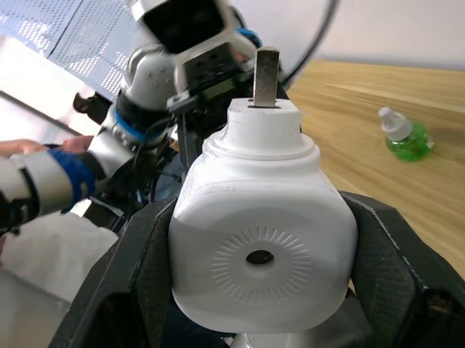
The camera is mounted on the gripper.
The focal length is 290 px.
the green bottle distance from lens (centimetres)	33
line length the green bottle seen at column 409, row 141 to the small white cap seen at column 396, row 126 (centimetres)	3
